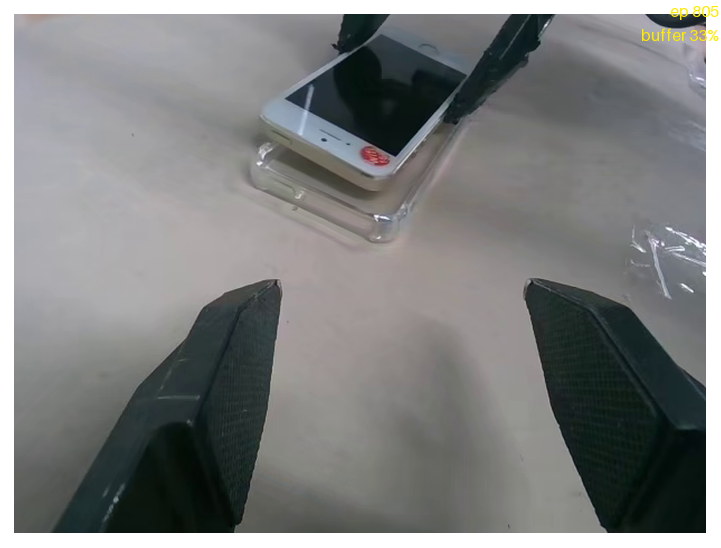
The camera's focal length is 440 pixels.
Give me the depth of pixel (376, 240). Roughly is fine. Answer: ~15cm
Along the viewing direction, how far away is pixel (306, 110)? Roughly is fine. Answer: ~16cm
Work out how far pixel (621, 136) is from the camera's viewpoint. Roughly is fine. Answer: ~23cm
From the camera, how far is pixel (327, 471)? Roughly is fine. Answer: ~9cm
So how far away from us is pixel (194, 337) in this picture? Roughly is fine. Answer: ~7cm
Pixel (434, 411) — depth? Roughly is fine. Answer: ~11cm
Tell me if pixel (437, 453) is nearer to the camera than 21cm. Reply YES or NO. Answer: YES
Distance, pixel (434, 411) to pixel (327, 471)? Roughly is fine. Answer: ~3cm
